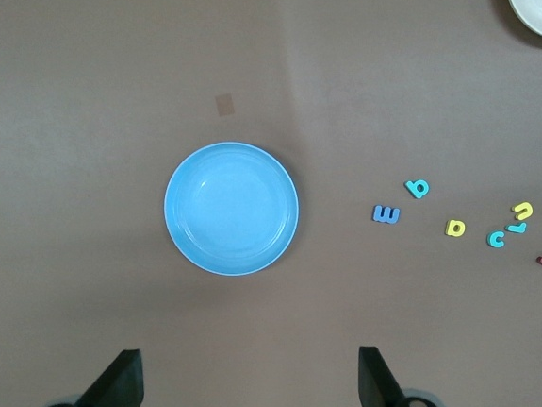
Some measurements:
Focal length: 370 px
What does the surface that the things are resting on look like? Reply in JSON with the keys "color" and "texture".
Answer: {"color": "grayish brown", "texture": "smooth"}
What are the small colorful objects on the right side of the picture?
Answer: Toy letters
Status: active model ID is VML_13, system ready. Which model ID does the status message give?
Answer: The status message gives the model ID as VML_13.
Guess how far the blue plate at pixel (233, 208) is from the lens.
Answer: 0.557 m
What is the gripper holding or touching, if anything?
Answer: The gripper isn't holding or touching anything.
